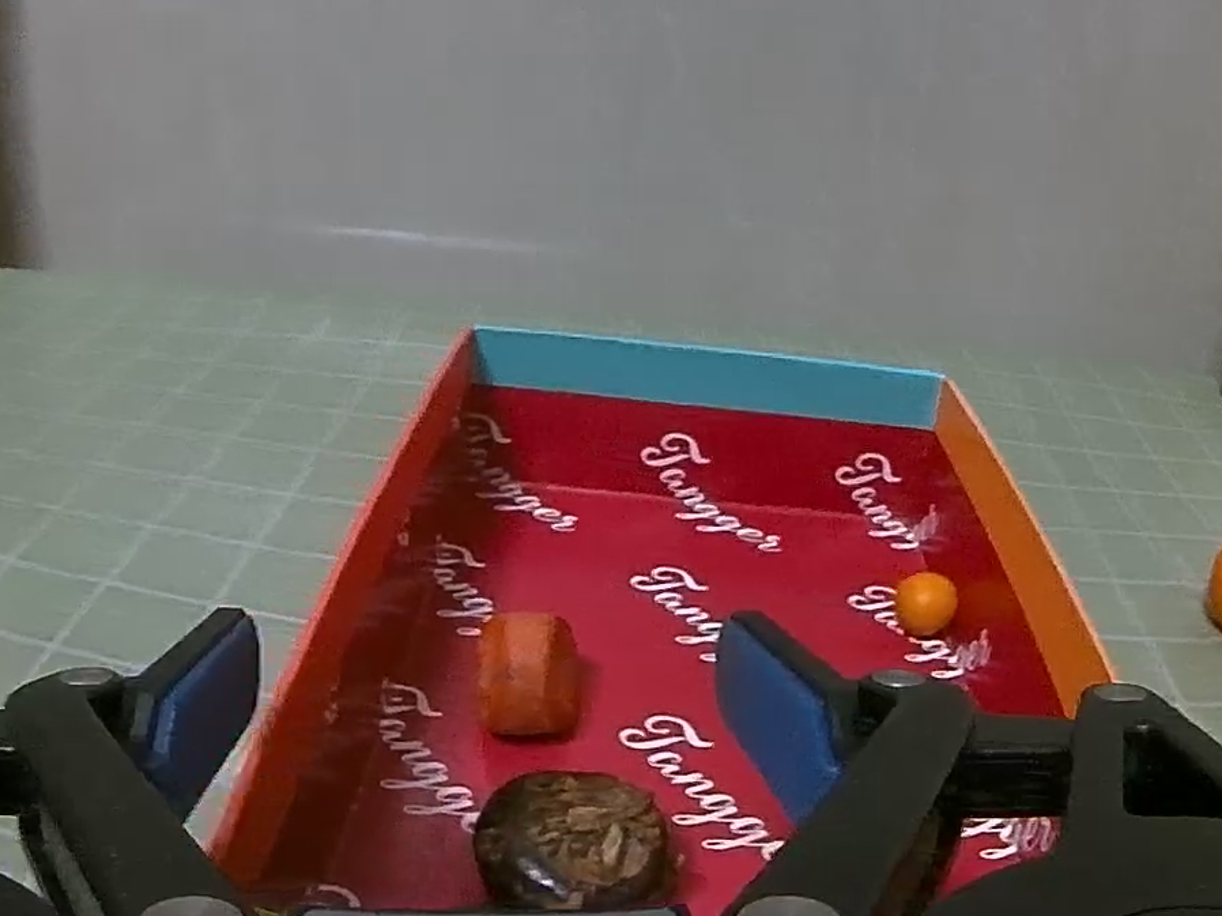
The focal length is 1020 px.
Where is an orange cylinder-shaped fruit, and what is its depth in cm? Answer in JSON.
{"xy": [531, 675], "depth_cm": 22.6}
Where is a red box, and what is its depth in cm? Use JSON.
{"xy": [764, 531], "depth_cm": 32.8}
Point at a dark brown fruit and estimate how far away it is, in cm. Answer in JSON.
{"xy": [577, 837], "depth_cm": 18.1}
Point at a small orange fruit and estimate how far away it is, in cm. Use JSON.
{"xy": [926, 600], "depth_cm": 27.1}
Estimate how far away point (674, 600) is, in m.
0.294
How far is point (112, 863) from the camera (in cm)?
6.6
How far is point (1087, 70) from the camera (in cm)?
45.0
